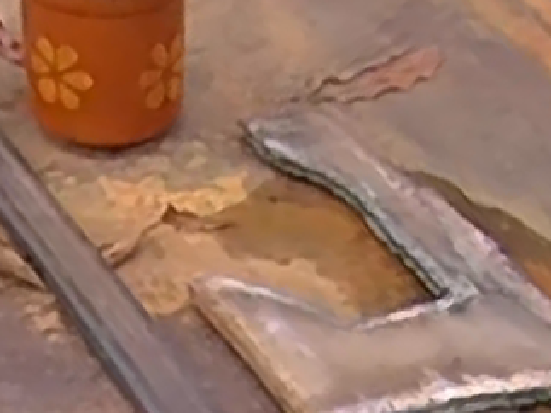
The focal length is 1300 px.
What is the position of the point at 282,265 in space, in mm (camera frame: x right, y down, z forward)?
(3, 25, 550)

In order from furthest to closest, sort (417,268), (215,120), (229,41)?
1. (229,41)
2. (215,120)
3. (417,268)

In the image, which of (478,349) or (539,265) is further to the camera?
(539,265)

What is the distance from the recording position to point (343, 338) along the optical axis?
49.7 centimetres

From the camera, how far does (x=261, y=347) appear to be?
19.27 inches

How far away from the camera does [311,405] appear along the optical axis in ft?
1.529

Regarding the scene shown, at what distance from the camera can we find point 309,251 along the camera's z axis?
0.563 m

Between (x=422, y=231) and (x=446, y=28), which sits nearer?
(x=422, y=231)

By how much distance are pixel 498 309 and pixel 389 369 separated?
69 mm

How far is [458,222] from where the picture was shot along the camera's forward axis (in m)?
0.580

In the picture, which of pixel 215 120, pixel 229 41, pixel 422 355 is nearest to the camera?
pixel 422 355

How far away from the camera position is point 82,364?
0.482m

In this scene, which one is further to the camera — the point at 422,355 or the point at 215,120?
the point at 215,120

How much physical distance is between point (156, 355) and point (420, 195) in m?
0.174

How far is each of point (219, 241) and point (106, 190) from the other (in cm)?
6.3

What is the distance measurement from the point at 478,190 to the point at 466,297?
104 millimetres

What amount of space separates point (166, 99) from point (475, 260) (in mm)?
162

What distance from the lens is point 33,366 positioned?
1.580ft

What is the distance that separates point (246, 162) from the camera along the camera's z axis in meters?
0.616

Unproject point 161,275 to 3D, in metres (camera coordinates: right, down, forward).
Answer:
(-0.048, 0.029, 0.541)

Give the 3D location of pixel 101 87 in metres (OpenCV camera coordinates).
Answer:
(-0.079, -0.053, 0.588)

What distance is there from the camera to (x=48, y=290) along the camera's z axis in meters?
0.513

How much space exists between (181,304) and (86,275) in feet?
0.130
